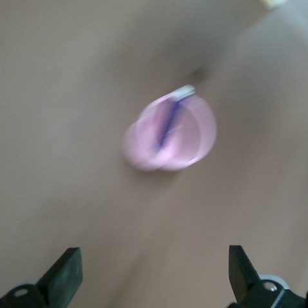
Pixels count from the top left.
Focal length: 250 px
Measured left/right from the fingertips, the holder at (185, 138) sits 3.2cm right.
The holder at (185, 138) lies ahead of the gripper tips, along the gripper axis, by 24.7cm.
